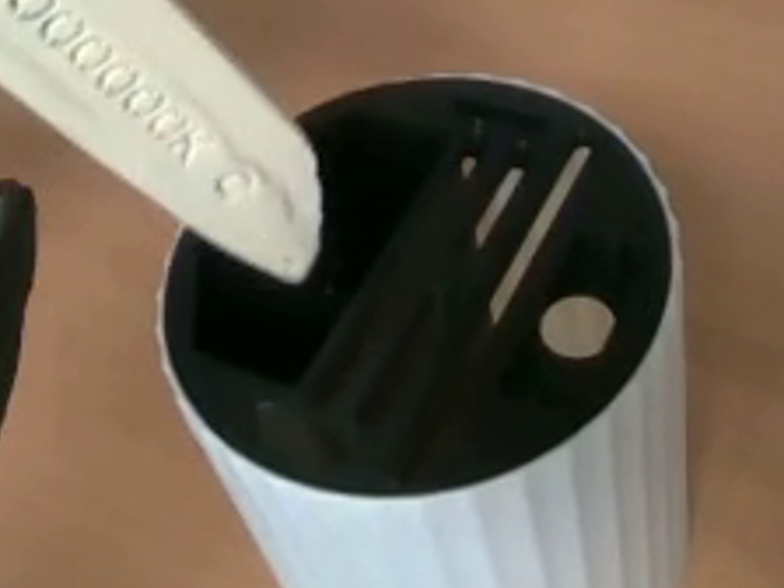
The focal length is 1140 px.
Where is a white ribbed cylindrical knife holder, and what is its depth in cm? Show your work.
Pixel: (481, 572)
Edges: (249, 525), (681, 278)
Apparent size = sqrt((681 - 249)**2 + (525 - 278)**2) = 498 px
Physical size ~ 13.4 cm
Distance = focal length * physical size / apparent size = 1140 * 13.4 / 498 = 30.7 cm
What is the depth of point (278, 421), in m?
0.294
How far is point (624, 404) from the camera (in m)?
0.285
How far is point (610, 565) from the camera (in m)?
0.339
